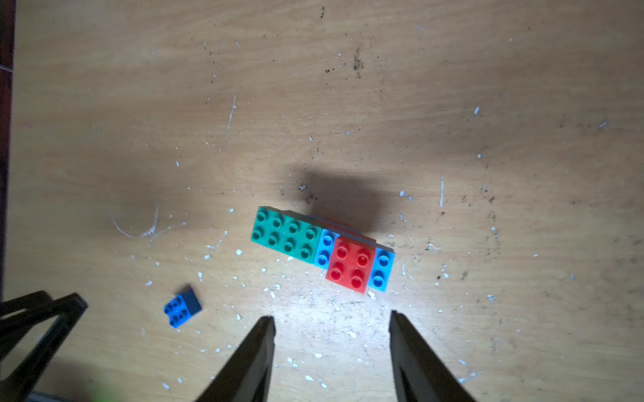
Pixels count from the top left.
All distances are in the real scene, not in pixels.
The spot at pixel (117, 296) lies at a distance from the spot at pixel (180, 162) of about 21.6 centimetres.
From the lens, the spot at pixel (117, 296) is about 33.9 centimetres away.
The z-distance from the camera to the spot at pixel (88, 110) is 35.9 centimetres.
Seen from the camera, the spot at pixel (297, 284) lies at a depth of 27.7 centimetres.
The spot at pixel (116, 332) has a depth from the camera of 33.8 centimetres.
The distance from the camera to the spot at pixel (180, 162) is 31.8 centimetres.
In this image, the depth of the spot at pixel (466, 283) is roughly 23.5 centimetres.
